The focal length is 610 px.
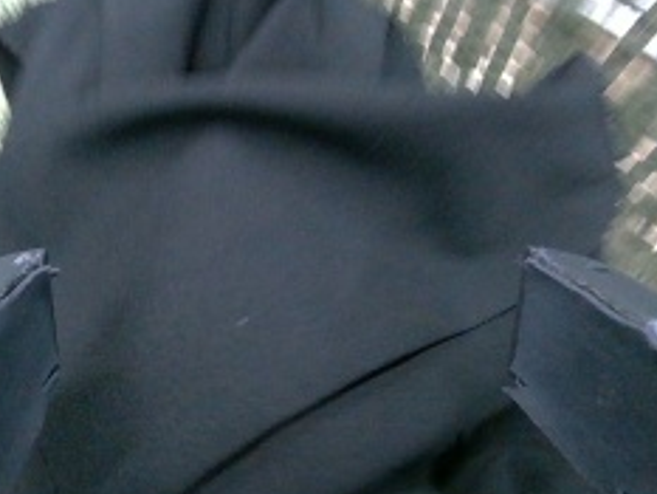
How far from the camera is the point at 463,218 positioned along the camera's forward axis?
204 millimetres

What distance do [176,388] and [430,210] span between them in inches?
3.83

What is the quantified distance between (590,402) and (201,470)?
0.103m

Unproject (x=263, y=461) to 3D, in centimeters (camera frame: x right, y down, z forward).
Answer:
(-1.8, 5.7, 16.1)

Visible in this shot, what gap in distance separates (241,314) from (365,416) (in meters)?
0.044

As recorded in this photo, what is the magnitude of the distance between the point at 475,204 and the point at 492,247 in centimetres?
1.5

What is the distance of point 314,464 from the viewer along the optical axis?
0.163 m

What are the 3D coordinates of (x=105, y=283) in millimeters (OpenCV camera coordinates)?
(-67, 11, 177)

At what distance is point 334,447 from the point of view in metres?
0.166

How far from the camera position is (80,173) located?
0.601 feet

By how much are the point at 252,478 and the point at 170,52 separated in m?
0.140

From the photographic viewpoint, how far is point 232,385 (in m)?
0.166

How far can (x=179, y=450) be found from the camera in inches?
6.17

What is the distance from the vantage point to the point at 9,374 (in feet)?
0.254

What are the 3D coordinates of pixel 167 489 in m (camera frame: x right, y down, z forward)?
(-0.041, 0.062, 0.153)

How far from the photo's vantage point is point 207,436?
159 millimetres

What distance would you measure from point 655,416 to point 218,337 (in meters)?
0.117

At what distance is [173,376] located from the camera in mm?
166
